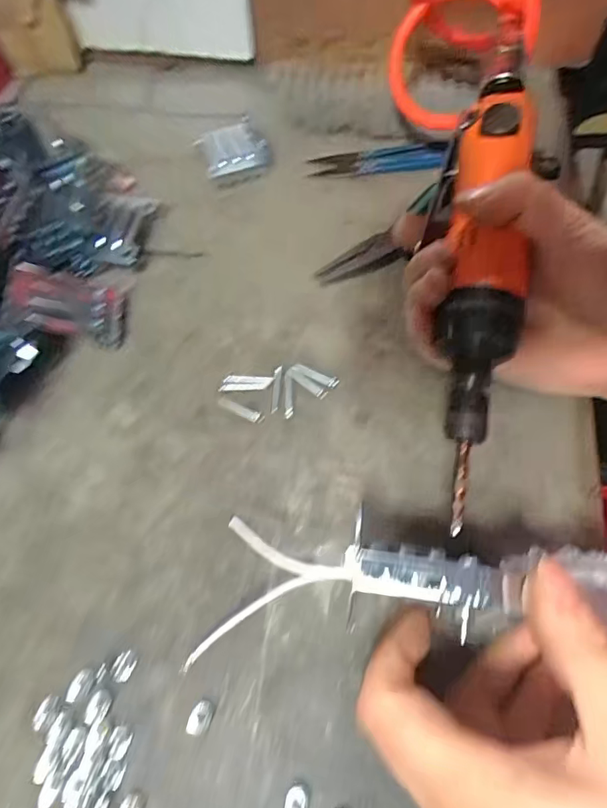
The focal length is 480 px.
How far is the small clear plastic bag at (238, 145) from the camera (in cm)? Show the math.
Endpoints: (206, 164), (267, 140)
Actual size: about 5.0 cm
Size in pixels = sqrt((267 - 206)^2 + (164 - 140)^2) = 66 px
Depth = focal length * actual size / size in pixels = 480 * 5.0 / 66 = 36.4 cm
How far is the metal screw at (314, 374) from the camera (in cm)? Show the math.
Endpoints: (291, 366), (337, 384)
Actual size: about 2.9 cm
Size in pixels = sqrt((337 - 291)^2 + (384 - 366)^2) = 49 px
Depth = focal length * actual size / size in pixels = 480 * 2.9 / 49 = 28.4 cm
